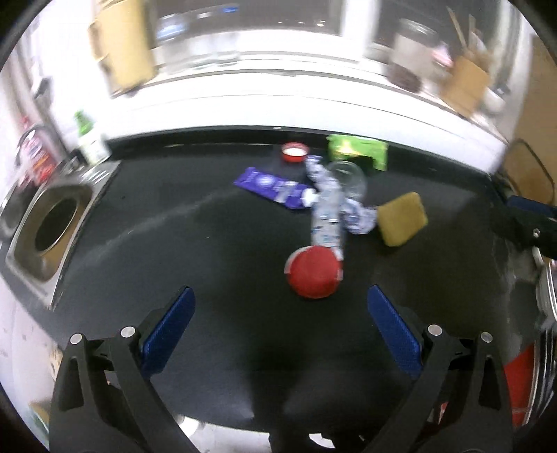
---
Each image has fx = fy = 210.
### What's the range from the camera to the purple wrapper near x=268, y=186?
Approx. 37.0 centimeters

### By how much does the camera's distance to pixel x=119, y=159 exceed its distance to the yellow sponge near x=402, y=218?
Approx. 15.0 centimeters

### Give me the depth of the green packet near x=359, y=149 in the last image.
Approx. 39.5 centimeters

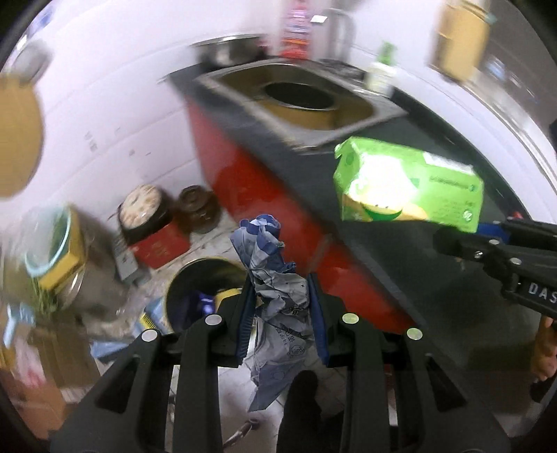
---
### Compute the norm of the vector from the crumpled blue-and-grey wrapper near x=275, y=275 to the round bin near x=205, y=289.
Approx. 60.8 centimeters

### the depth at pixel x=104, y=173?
Approx. 69.2 centimeters

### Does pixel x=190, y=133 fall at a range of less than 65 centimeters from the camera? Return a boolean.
False

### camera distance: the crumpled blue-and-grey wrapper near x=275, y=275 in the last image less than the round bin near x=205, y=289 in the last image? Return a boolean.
True

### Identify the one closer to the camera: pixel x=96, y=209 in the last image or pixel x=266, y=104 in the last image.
Pixel x=266, y=104 in the last image

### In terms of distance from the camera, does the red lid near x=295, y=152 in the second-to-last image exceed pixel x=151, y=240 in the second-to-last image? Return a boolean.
True

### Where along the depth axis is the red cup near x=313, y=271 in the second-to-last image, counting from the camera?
Approx. 24.6 centimeters

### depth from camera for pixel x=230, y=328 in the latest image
Approx. 7.8 centimeters

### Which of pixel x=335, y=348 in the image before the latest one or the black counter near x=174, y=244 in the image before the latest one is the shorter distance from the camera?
Pixel x=335, y=348 in the image before the latest one

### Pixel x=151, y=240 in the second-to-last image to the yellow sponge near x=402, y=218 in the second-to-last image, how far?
Approx. 41.2 centimeters

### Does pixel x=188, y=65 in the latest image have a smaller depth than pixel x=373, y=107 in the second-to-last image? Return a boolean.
False

